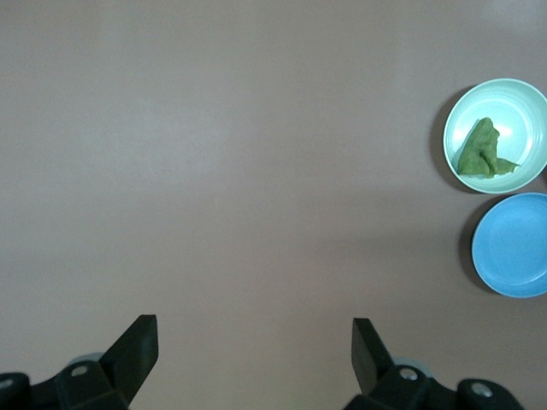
The mint plate seen at x=520, y=101 lies at roughly 58 cm from the camera.
The camera sees the lettuce seen at x=484, y=152 at a depth of 58 cm.
Of the spot at x=461, y=391 and the spot at x=56, y=131, nearest the camera position is the spot at x=461, y=391.
The distance between the lens and the spot at x=291, y=155 is 61 cm.
The range from the camera to the spot at x=61, y=282 is 64 cm.
Looking through the camera, the empty blue plate seen at x=512, y=244 is about 62 cm away.
